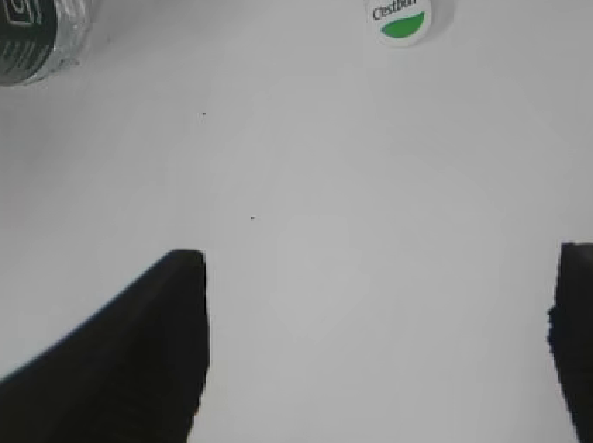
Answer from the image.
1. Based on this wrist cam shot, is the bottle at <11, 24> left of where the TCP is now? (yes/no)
Yes
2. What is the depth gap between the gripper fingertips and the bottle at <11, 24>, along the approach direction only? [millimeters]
Estimated 176 mm.
